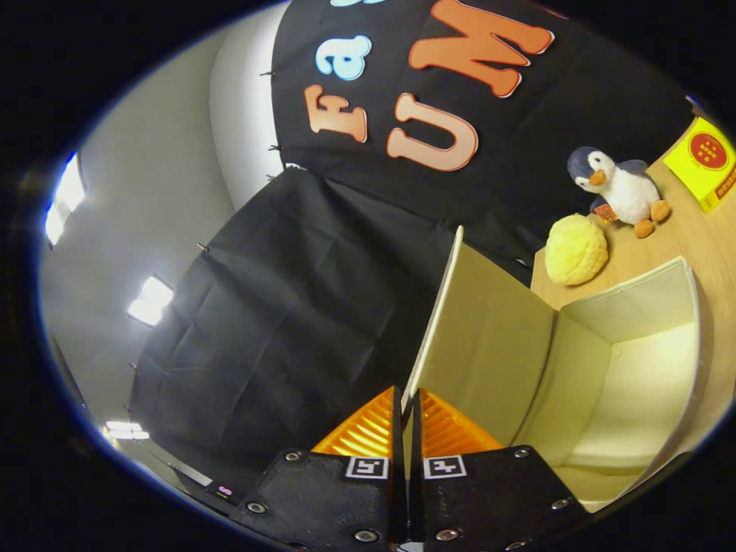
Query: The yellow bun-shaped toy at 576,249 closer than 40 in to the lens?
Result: Yes.
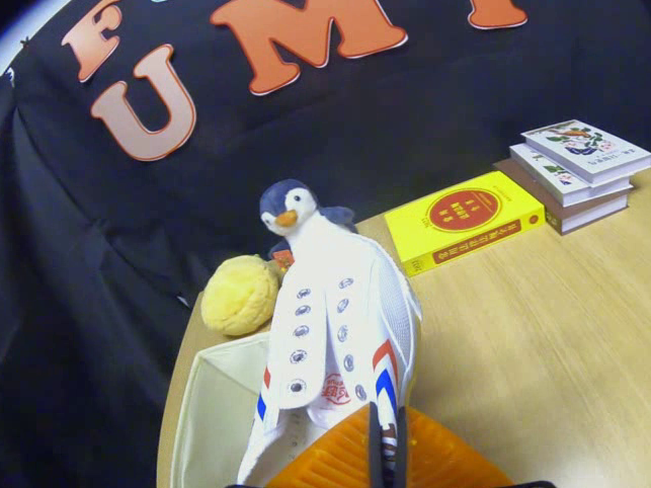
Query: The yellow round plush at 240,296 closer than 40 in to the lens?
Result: Yes.
